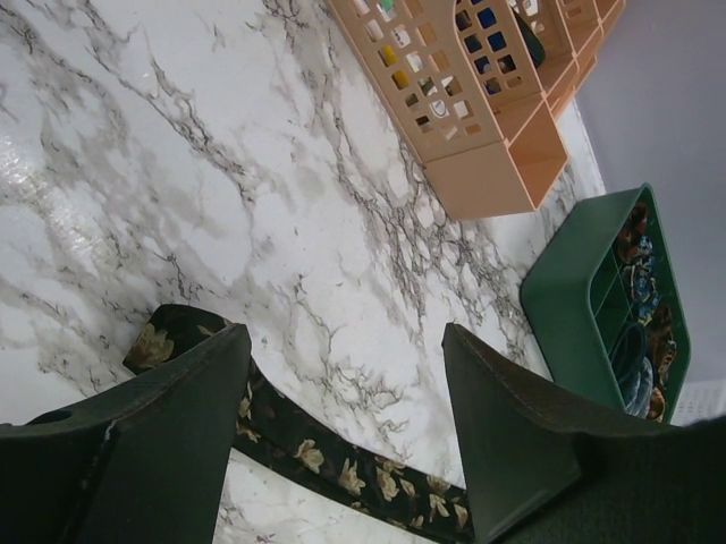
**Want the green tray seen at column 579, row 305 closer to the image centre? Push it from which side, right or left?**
right

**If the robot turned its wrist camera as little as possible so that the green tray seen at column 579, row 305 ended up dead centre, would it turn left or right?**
right

